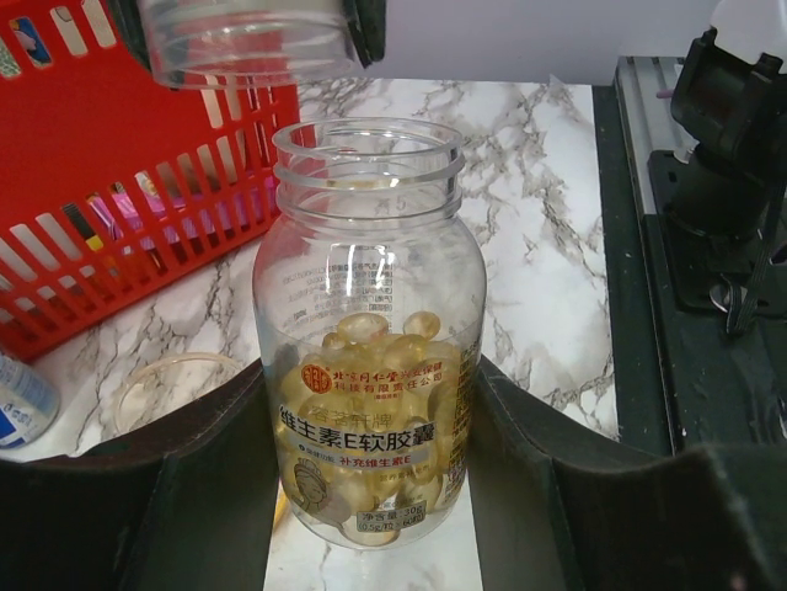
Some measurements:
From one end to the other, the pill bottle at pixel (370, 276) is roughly 3.7 inches.
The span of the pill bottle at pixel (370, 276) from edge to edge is 1.8 inches.
